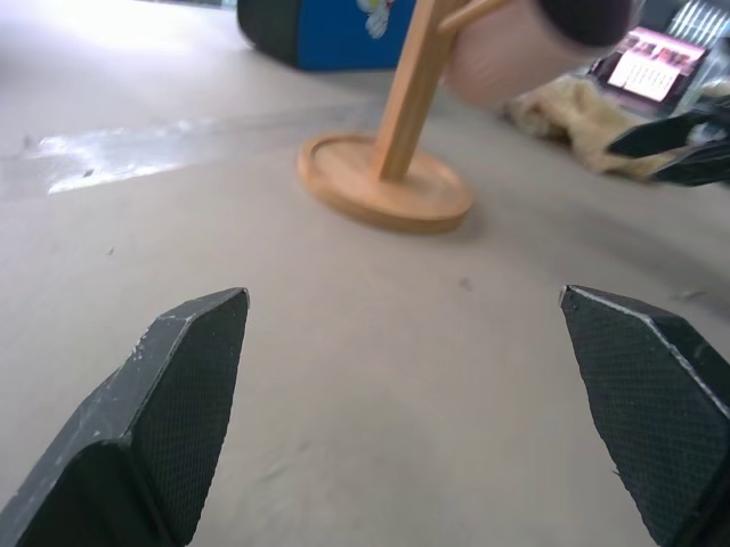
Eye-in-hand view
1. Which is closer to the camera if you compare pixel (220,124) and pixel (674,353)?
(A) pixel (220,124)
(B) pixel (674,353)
B
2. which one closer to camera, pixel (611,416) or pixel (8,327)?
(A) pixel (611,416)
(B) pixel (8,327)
A
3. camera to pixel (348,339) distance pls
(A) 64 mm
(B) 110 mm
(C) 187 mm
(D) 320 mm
C
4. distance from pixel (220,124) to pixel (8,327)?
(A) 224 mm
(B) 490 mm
A
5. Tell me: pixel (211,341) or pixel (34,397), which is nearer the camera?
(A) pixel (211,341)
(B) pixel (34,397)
A
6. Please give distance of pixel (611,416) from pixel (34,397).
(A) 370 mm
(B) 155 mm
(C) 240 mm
B
